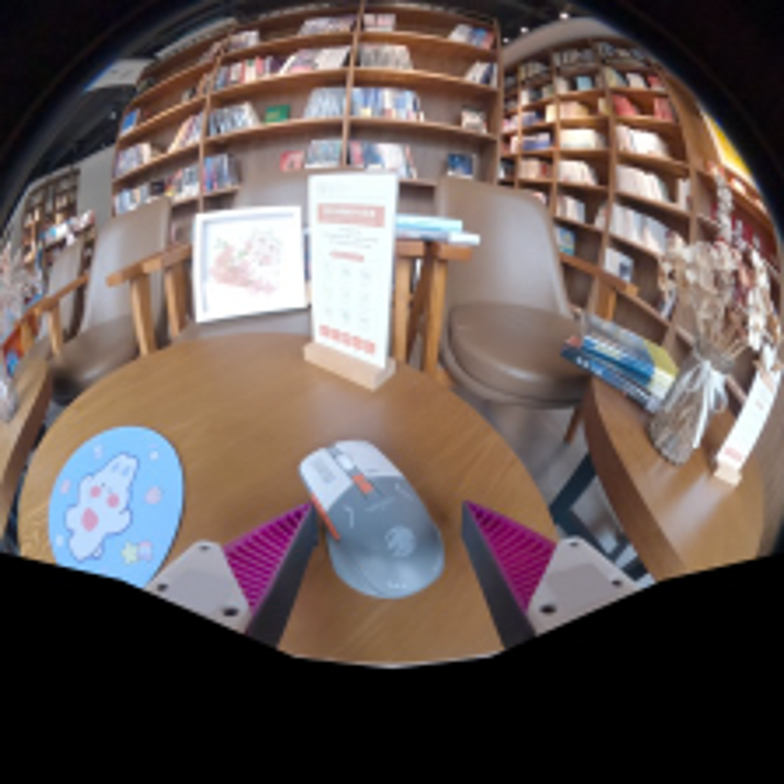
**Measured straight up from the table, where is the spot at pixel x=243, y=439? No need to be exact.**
Approx. 0 millimeters

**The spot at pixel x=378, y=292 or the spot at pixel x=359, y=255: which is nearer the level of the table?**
The spot at pixel x=378, y=292

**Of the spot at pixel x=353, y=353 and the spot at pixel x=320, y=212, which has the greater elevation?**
The spot at pixel x=320, y=212

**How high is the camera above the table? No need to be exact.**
Approx. 193 millimeters

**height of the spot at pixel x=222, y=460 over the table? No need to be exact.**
Approx. 0 millimeters

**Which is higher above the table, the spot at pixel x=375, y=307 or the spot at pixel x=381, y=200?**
The spot at pixel x=381, y=200

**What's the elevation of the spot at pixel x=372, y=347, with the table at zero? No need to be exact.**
Approx. 38 millimeters

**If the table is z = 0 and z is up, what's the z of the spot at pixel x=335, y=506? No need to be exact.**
Approx. 32 millimeters

